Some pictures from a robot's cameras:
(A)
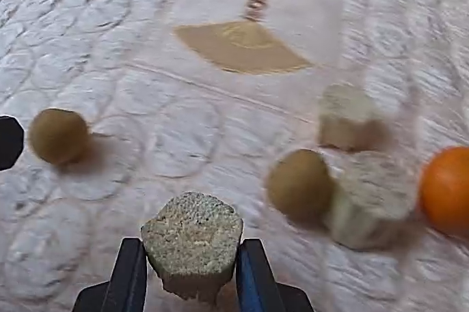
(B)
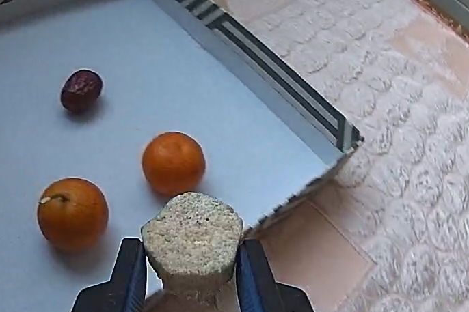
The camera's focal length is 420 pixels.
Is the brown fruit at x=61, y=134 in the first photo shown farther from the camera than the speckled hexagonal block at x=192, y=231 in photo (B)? yep
